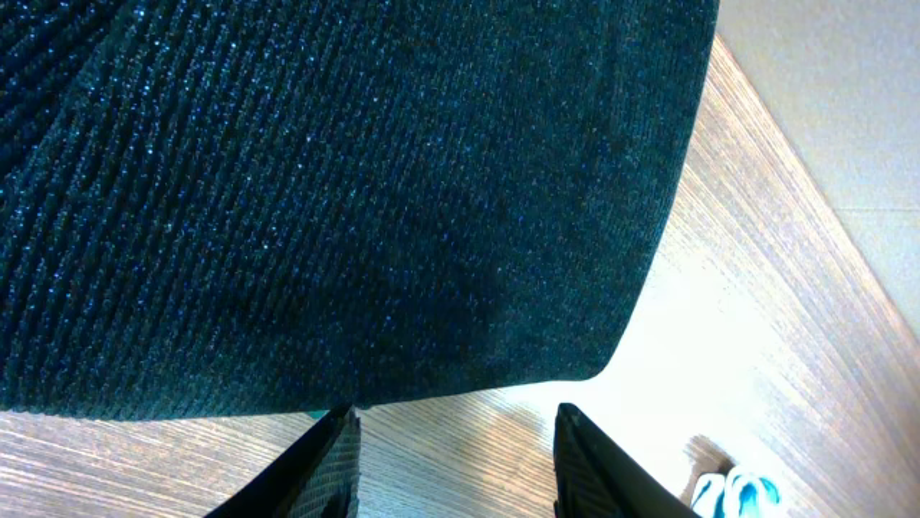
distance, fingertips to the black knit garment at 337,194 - 5.6 centimeters.
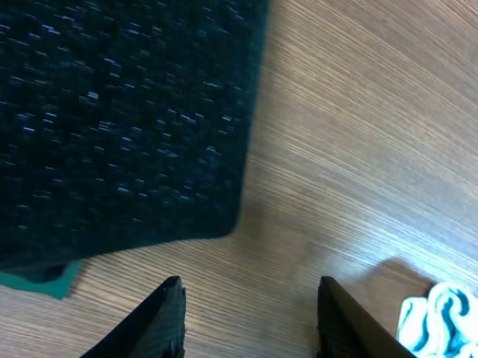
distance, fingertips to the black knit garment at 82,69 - 8.3 centimeters.
